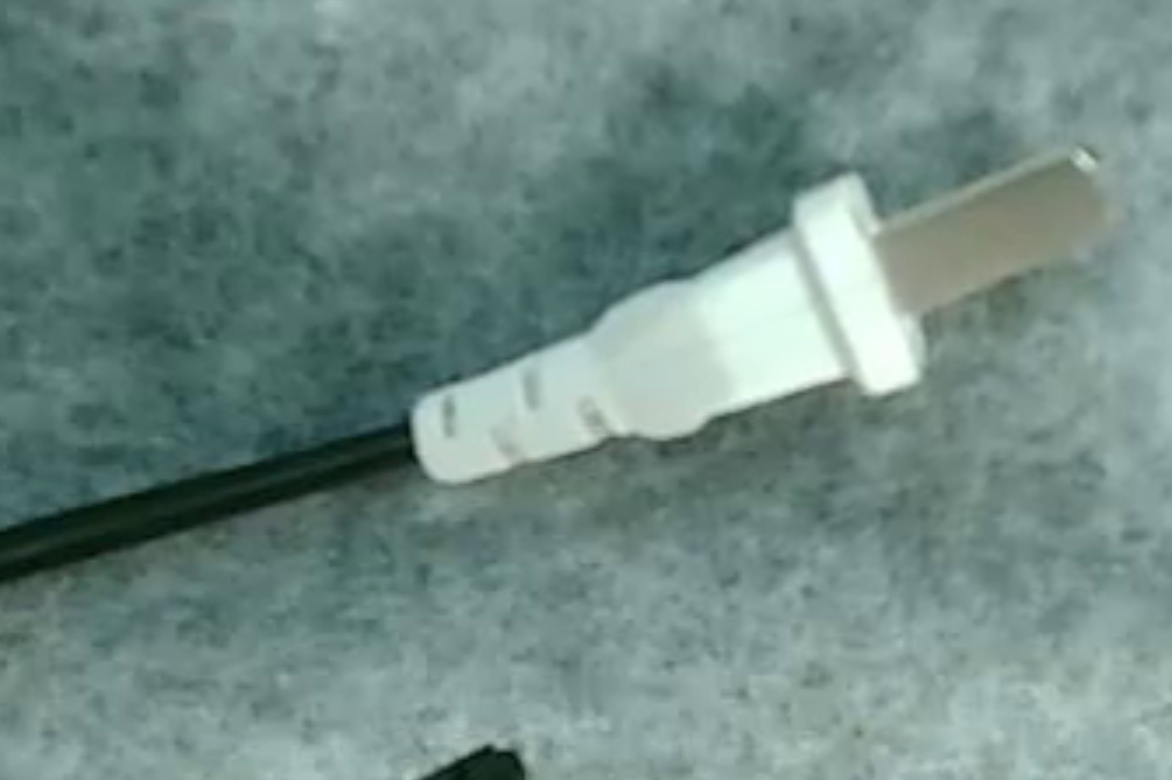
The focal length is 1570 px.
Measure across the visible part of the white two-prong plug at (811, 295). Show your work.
Physical size ~ 4.5 cm
Edge pixels: (519, 357), (1097, 236)
Size in the image = sqrt((1097 - 519)**2 + (357 - 236)**2) = 591 px
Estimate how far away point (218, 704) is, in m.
0.136
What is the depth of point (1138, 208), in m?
0.122
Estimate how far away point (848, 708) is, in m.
0.137
